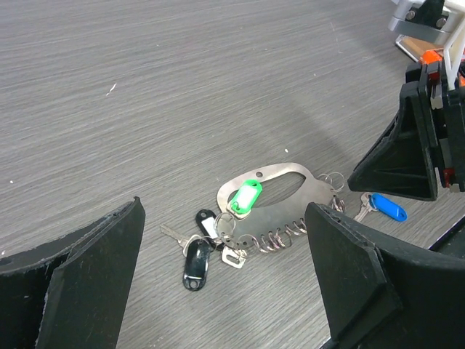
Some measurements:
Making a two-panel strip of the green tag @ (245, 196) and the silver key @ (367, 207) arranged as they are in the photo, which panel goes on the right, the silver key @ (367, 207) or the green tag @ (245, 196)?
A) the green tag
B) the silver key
B) the silver key
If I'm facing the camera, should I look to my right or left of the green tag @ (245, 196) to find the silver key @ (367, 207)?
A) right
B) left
B) left
